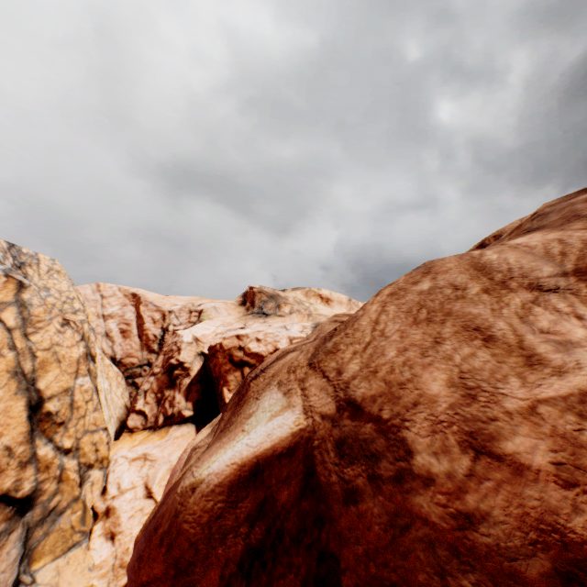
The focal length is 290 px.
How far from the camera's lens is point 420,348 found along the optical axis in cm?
334

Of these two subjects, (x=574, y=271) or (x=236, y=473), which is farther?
(x=574, y=271)

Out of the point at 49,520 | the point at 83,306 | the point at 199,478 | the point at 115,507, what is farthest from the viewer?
the point at 83,306

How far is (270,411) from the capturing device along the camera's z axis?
12.6ft

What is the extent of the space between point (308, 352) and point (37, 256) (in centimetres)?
2713

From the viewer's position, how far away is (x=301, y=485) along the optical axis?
3086mm

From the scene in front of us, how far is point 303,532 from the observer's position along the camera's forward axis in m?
2.91

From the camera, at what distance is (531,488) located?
2.09 meters

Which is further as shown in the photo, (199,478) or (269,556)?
(199,478)

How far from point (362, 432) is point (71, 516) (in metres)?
24.7

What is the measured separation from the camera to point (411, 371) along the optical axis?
310 cm

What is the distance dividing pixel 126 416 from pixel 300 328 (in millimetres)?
21973

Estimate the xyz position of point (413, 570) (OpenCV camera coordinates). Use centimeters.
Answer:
(91, 212, 224)

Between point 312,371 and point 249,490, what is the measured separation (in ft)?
5.09

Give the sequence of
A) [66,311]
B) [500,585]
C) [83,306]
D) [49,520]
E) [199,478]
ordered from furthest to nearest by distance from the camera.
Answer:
1. [83,306]
2. [66,311]
3. [49,520]
4. [199,478]
5. [500,585]

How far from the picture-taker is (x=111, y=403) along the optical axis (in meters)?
29.8

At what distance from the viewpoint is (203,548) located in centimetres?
339

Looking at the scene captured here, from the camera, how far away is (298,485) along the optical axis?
122 inches

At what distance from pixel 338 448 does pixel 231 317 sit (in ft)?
116

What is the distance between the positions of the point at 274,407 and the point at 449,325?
242 centimetres

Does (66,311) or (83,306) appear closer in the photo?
(66,311)

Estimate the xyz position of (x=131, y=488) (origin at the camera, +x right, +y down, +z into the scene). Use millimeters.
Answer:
(-11316, 13624, 20516)

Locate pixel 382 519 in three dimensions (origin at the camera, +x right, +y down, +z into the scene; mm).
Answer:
(750, 1897, 2463)
